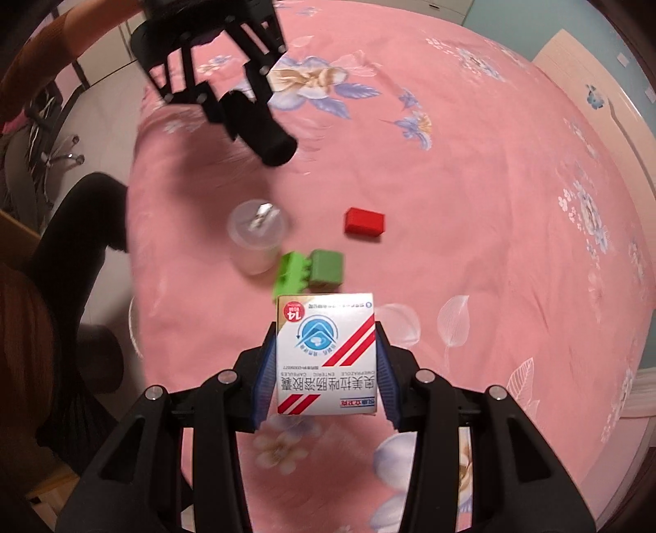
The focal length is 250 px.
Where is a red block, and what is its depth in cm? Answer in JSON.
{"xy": [364, 222], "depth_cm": 24.7}
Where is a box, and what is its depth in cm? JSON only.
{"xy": [326, 355], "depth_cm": 10.1}
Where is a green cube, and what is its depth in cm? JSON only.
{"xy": [326, 267], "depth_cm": 22.2}
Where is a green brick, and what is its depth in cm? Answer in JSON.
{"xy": [289, 279], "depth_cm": 21.3}
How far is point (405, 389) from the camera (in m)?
0.074
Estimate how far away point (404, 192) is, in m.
0.282
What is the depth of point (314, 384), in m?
0.097
